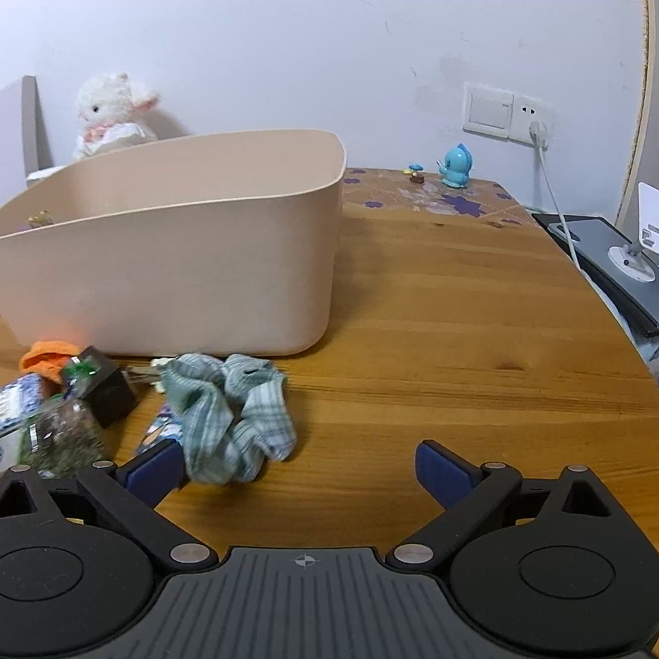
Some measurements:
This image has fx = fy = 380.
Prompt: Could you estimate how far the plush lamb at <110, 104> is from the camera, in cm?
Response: Approximately 42 cm

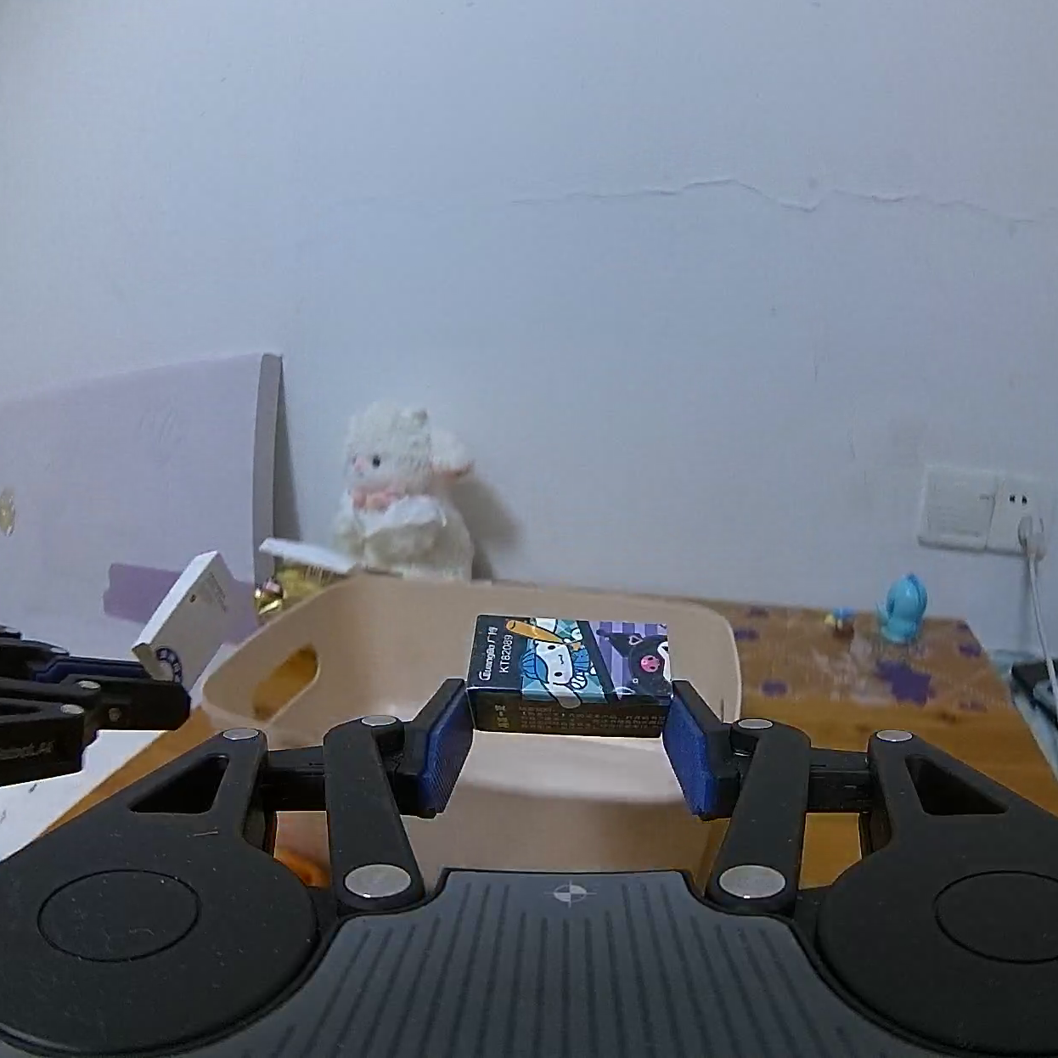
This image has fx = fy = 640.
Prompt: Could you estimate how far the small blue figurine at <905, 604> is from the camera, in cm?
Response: Approximately 57 cm

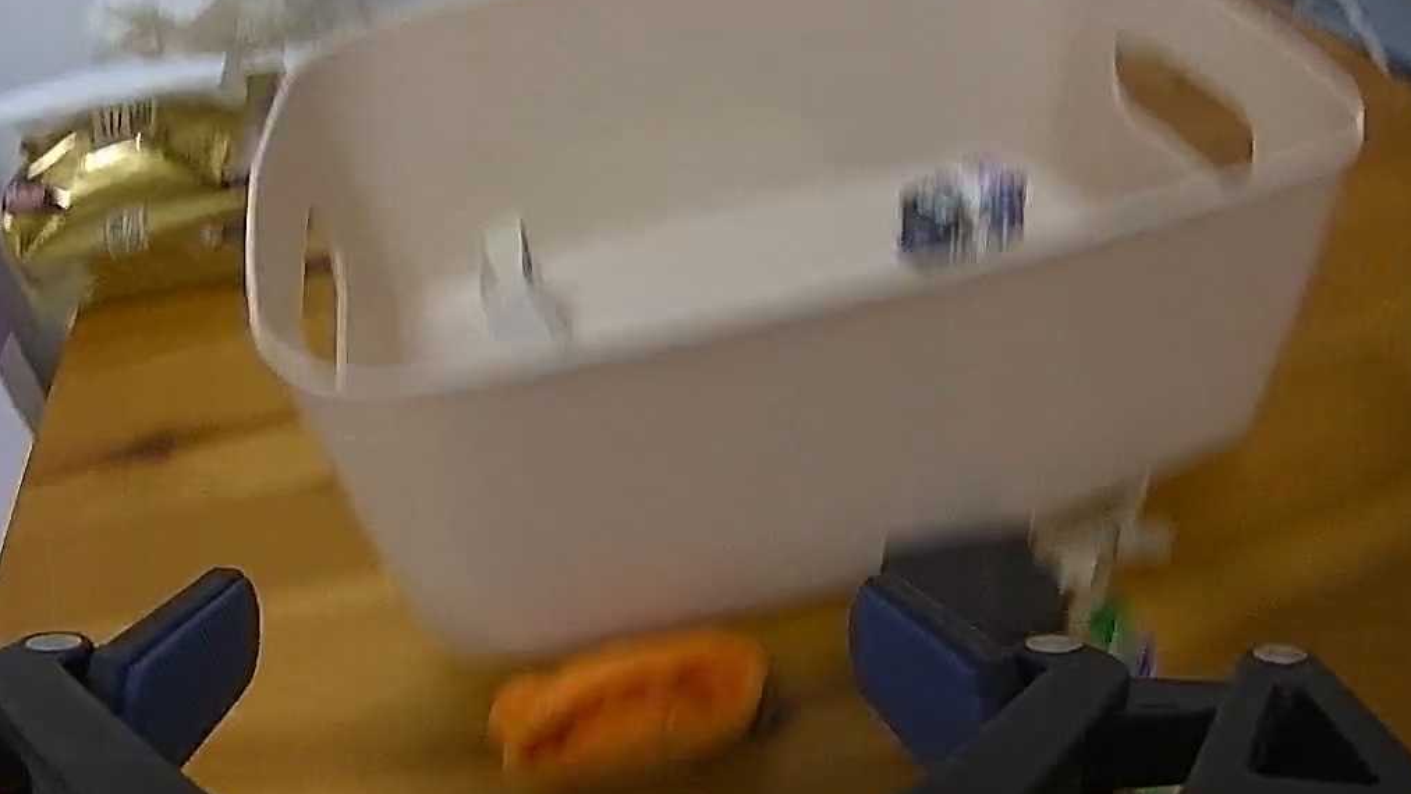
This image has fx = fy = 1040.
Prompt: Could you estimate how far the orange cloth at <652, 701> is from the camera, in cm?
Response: Approximately 23 cm

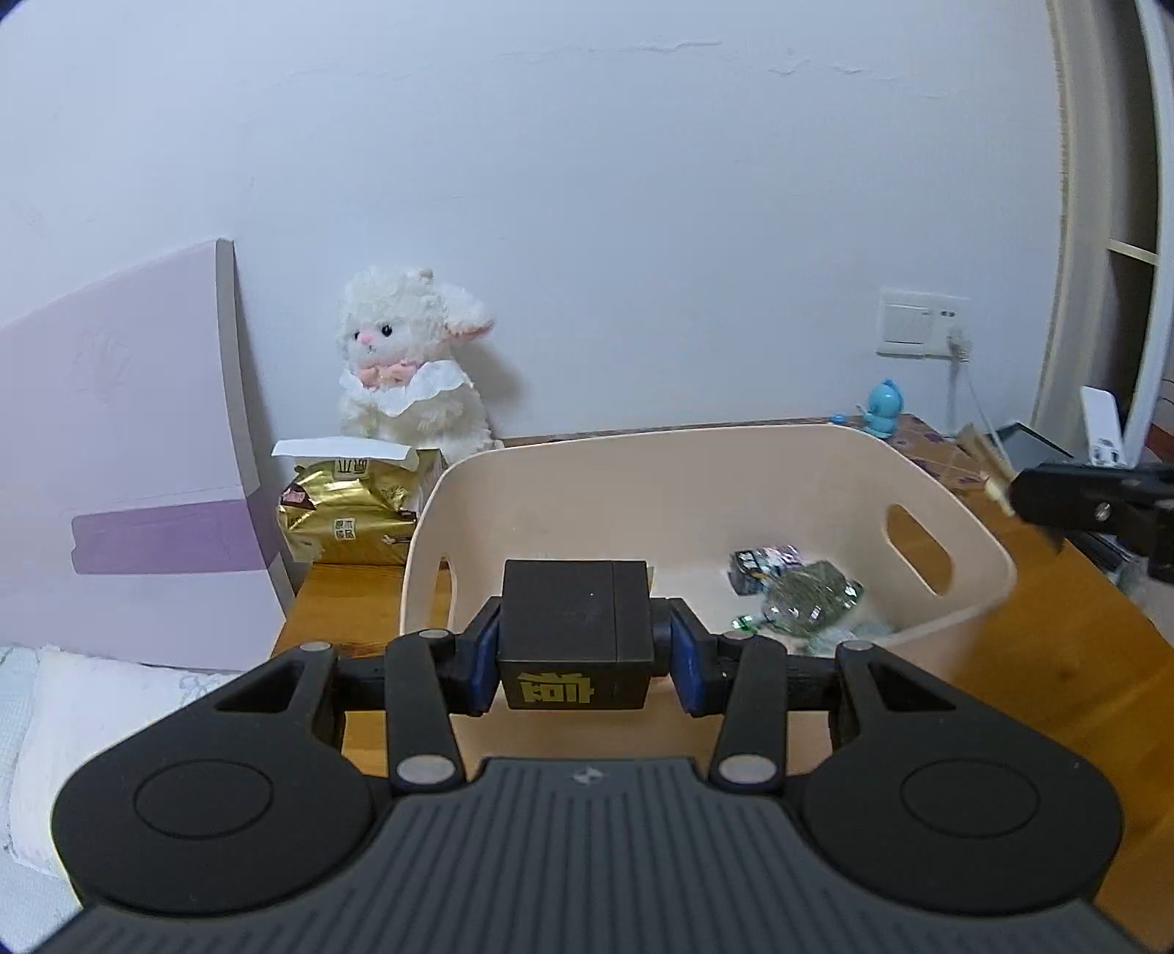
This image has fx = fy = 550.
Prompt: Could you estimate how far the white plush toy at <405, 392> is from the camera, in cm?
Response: Approximately 47 cm

